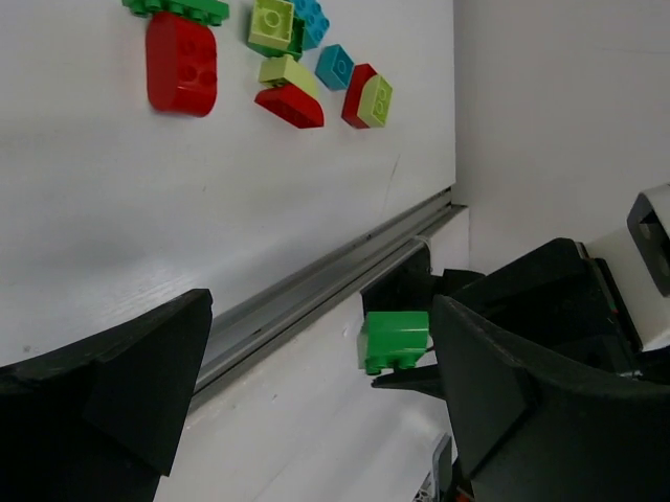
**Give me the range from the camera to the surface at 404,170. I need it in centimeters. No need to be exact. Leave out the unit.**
60

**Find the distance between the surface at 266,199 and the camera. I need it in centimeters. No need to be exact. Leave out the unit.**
39

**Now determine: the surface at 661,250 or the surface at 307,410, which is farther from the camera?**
surface at 307,410

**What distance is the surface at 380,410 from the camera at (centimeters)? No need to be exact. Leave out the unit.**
63

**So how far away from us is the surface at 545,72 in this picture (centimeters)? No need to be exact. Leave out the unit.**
66

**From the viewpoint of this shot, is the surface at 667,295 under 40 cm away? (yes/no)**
yes

